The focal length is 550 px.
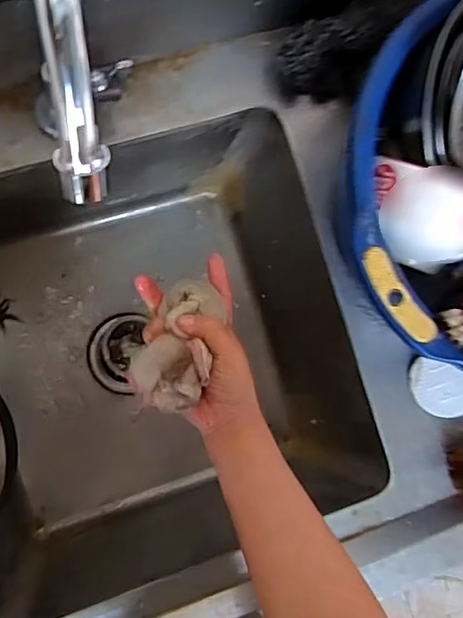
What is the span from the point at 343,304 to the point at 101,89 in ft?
0.971

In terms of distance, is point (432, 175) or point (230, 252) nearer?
point (432, 175)

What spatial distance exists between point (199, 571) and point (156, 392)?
186 mm

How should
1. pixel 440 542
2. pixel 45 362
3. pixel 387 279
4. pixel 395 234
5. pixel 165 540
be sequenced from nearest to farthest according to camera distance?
pixel 387 279, pixel 395 234, pixel 440 542, pixel 165 540, pixel 45 362

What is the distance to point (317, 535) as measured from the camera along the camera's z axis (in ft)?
1.326

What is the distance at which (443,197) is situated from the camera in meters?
0.469

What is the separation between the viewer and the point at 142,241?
76.7cm

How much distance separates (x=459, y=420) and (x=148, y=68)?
464 millimetres

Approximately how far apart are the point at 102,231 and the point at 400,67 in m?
0.433

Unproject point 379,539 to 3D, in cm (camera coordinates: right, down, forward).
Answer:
(14.2, 22.5, 53.7)

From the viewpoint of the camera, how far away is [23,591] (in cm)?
52.3

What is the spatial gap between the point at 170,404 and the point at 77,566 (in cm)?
26.9

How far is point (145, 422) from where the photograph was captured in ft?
2.445

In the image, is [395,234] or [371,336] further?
[371,336]

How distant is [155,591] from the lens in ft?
1.622

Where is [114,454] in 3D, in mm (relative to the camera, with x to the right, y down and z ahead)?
(-163, 202, 738)

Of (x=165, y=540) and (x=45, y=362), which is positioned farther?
(x=45, y=362)

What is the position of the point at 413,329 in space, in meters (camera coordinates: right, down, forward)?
(0.137, 0.017, 0.436)

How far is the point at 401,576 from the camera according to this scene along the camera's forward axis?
0.538 m

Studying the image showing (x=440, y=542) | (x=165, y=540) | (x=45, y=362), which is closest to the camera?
(x=440, y=542)

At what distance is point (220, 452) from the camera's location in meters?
0.452

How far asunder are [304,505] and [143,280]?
22.9cm

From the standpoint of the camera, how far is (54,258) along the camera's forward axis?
73.8 cm
